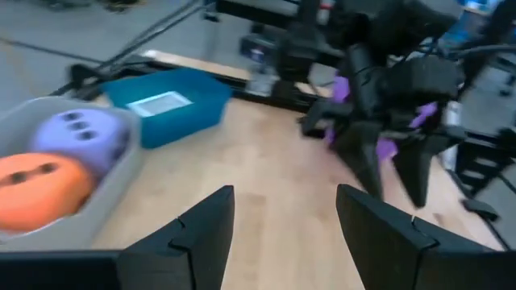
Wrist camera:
Q1. To group a napkin with the orange die @ [36, 189], which side of the photo, right or left, should it be placed on?
A1. left

Q2. Ranked by vertical place in the image, with rank 1 nearest the top edge, which of the orange die @ [36, 189] or the purple die @ [81, 137] has the higher-numbered rank?
A2. the orange die

Q3. Would the white-blue card @ [157, 102] survive a crop that discards everything to the left of the gripper?
A3. no

